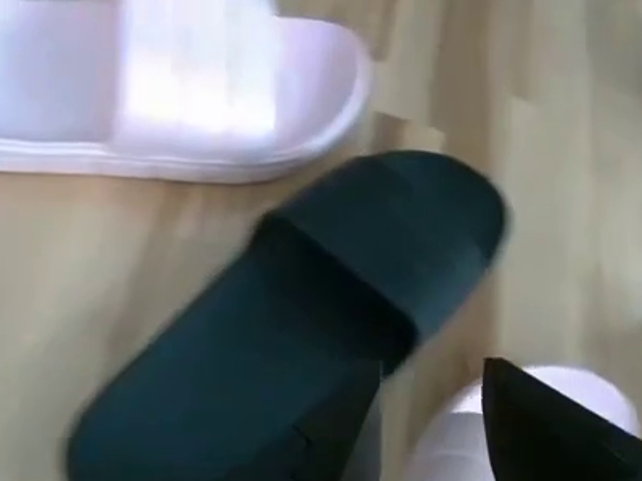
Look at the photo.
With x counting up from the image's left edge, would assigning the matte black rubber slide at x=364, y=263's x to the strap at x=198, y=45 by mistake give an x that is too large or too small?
too large
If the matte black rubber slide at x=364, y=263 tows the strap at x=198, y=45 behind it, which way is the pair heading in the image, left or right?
right
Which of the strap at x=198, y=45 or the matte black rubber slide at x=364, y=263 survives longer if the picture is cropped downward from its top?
the matte black rubber slide
